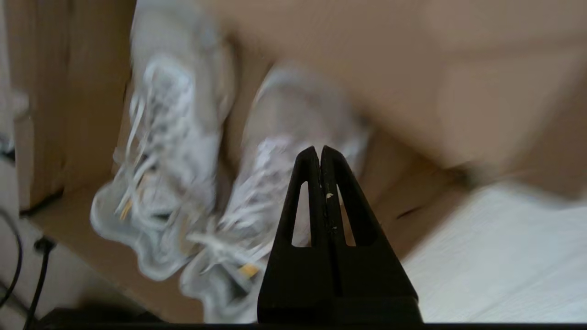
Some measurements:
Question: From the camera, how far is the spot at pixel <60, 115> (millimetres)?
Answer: around 276 mm

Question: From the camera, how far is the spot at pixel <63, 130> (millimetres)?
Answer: around 285 mm

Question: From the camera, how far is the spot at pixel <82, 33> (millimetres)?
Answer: around 257 mm

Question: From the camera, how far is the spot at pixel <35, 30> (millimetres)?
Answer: around 232 mm

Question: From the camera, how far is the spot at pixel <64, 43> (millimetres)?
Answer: around 253 mm

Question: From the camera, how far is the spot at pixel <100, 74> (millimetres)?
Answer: around 280 mm

